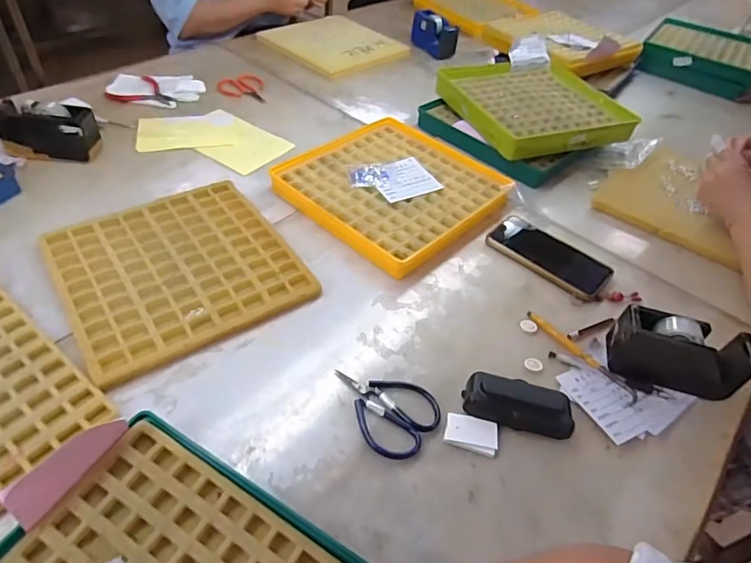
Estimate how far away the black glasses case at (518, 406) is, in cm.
50.4
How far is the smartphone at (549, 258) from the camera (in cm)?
68.1
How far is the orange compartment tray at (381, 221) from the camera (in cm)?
75.3
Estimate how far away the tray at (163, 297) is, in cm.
60.8
